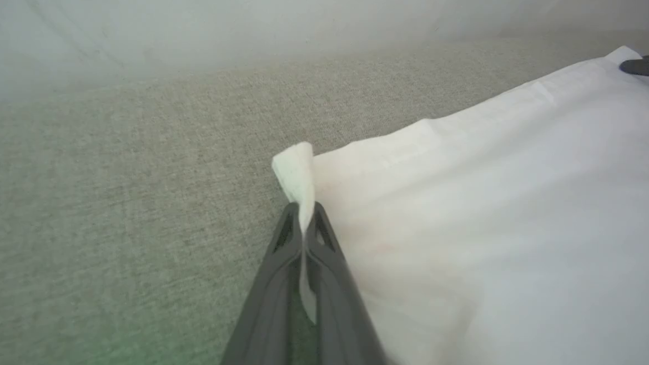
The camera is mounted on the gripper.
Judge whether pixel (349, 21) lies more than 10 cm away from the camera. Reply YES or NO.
YES

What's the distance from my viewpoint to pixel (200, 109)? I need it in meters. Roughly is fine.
0.13 m

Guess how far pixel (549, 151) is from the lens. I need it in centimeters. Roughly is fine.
18 cm

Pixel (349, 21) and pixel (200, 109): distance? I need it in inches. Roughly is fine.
7 in

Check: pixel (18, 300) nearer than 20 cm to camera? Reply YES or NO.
YES

